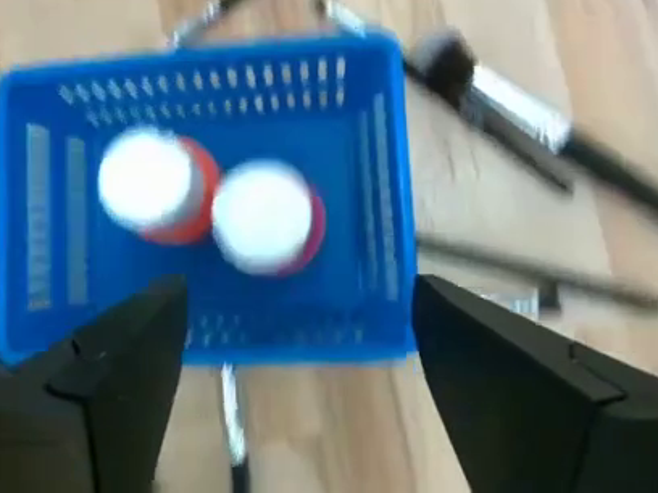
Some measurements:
Right or left: which way to slide the gripper toward the blue square rack near (44, 187)? Left.
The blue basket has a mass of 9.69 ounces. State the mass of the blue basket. The blue basket has a mass of 9.69 ounces.
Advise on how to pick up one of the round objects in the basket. Grip it gently by its sides.
How far must the jaws travel forward to reach the level of the blue square rack near (44, 187) in inches? 4.6 inches.
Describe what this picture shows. A blurry view from above of a blue plastic basket holding two round white-topped objects with reddish sides, with several brush-like tools scattered around it on a wooden surface and dark gripper fingers at the bottom.
